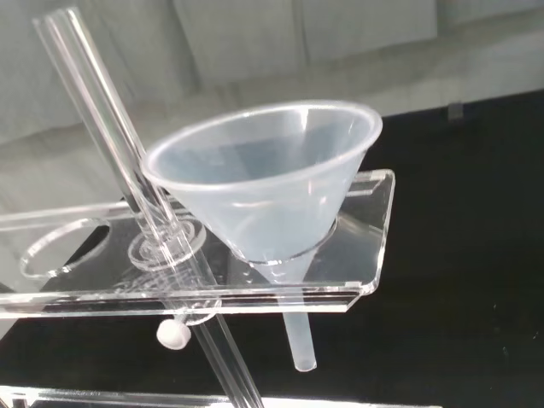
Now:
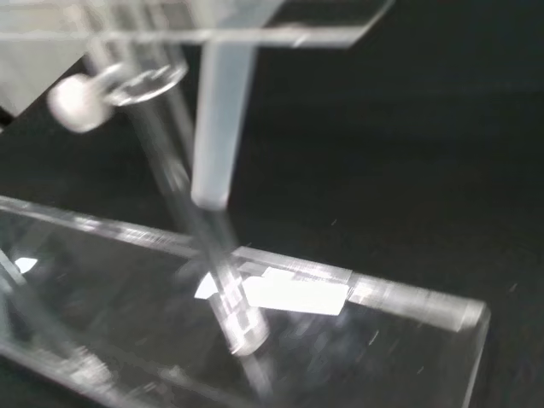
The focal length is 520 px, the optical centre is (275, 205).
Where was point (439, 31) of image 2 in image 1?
[396, 205]
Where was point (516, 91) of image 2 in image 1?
[461, 267]
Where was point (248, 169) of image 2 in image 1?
[243, 352]
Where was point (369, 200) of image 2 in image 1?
[346, 382]
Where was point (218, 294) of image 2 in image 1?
out of view
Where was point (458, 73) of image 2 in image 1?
[413, 249]
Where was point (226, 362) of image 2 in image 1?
out of view
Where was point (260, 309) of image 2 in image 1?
out of view
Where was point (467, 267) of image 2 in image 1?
out of view
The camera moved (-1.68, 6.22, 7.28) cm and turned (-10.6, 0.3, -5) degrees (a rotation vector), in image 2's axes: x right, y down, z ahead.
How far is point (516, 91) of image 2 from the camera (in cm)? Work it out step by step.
Match in image 1: (461, 267)
Lens distortion: small
With the camera's turn undone = (461, 267) rotated by (10.6, -0.3, 5) degrees = (455, 186)
Parallax in y = 186 − 91 = 95 px
Pixels from centre = 186 − 205 = -19 px
Depth = (focal length × move down − pixels from centre × move ahead) / parallax = (520 × 6.22 − (-19) × 7.28) / 95 = (3234.4 − (-138.32)) / 95 = 3372.72 / 95 = 35.5 cm
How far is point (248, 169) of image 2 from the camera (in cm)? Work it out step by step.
Match in image 1: (243, 352)
Lens distortion: small
With the camera's turn undone = (243, 352) rotated by (10.6, -0.3, 5) degrees = (233, 249)
Parallax in y = 249 − 169 = 80 px
Pixels from centre = 249 − 205 = 44 px
Depth = (focal length × move down − pixels from centre × move ahead) / parallax = (520 × 6.22 − 44 × 7.28) / 80 = (3234.4 − 320.32) / 80 = 2914.08 / 80 = 36.4 cm
